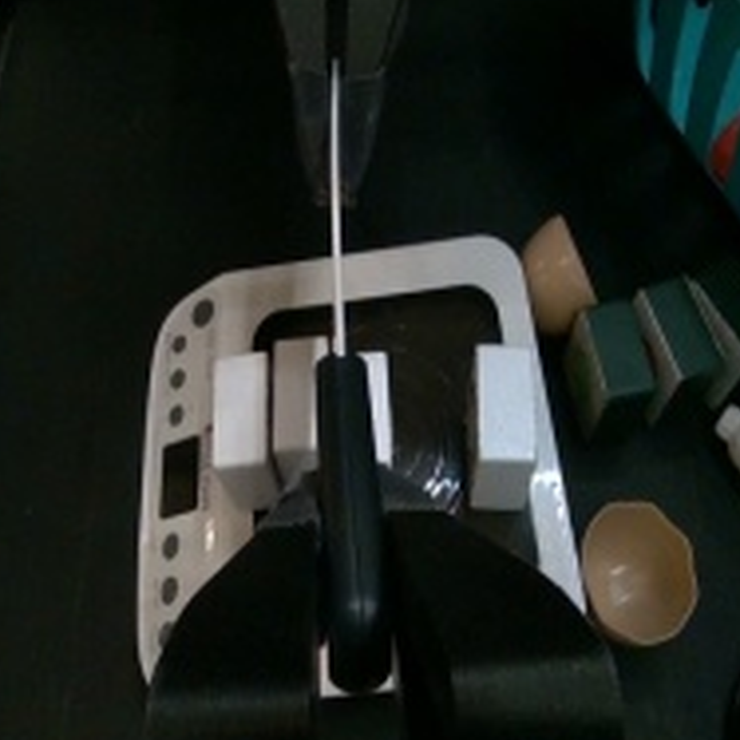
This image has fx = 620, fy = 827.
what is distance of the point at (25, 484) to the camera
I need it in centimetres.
The camera is 30.5cm from the point at (25, 484).
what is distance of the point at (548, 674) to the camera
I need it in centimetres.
The camera is 7.5cm from the point at (548, 674).
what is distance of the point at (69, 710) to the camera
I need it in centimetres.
The camera is 26.1cm from the point at (69, 710).
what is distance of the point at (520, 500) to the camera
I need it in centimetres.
The camera is 25.7cm from the point at (520, 500).
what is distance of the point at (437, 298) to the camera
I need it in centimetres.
The camera is 31.0cm from the point at (437, 298).
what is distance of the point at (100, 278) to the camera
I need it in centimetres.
The camera is 35.9cm from the point at (100, 278).
